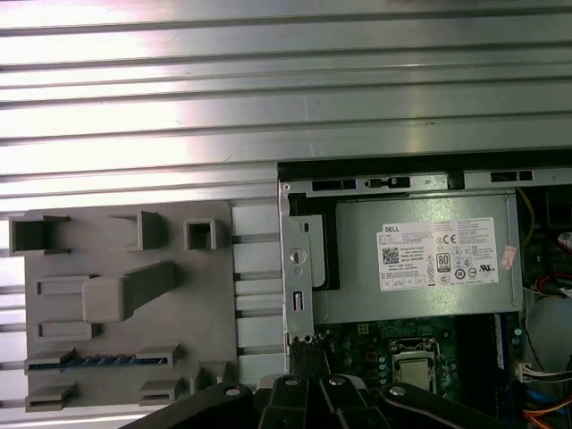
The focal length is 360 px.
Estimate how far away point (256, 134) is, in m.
0.383
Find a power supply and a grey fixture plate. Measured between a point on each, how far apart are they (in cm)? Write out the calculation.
Power supply: at (420, 267), depth ≈ 22.5 cm
Grey fixture plate: at (116, 240), depth ≈ 37.0 cm
Offset across the image ≈ 26.3 cm
Depth offset = 37.0 - 22.5 = 14.5 cm
Straight-line distance = sqrt(offset across the image^2 + depth offset^2) = sqrt(26.3^2 + 14.5^2) = 30.0 cm
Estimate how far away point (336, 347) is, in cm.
36.2
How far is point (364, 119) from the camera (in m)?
0.387
